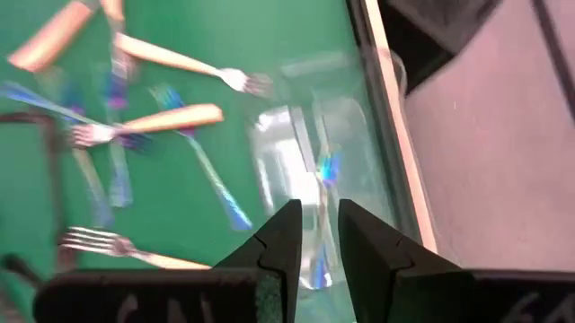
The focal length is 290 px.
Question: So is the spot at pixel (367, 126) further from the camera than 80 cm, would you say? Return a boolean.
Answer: false

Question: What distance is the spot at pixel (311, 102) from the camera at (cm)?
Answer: The depth is 39.2 cm.

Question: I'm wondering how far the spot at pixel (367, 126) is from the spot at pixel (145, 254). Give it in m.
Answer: The distance is about 0.326 m.

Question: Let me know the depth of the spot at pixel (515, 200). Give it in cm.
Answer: 128.7 cm from the camera.

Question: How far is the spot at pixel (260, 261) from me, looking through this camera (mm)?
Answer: Depth: 62 mm.

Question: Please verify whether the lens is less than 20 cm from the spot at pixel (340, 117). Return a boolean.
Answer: false

